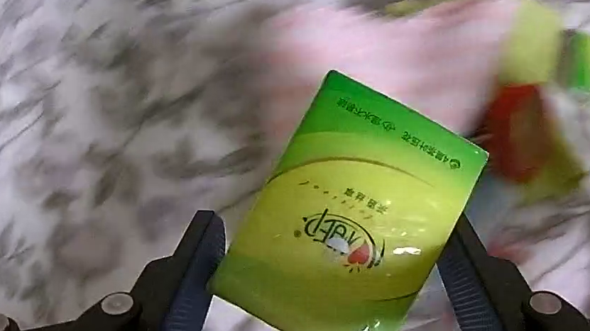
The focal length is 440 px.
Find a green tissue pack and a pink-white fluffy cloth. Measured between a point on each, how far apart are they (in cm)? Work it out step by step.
Green tissue pack: pixel (349, 223), depth ≈ 9.5 cm
Pink-white fluffy cloth: pixel (436, 60), depth ≈ 21.2 cm
Gap in the image plane ≈ 7.0 cm
Depth gap = 21.2 - 9.5 = 11.7 cm
Straight-line distance = √(gap in the image plane² + depth gap²) = √(7.0² + 11.7²) = 13.6 cm
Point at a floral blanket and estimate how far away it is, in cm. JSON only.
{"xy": [73, 98], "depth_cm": 31.1}
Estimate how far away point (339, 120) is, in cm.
10.1
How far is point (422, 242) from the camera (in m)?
0.095
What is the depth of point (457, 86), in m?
0.204
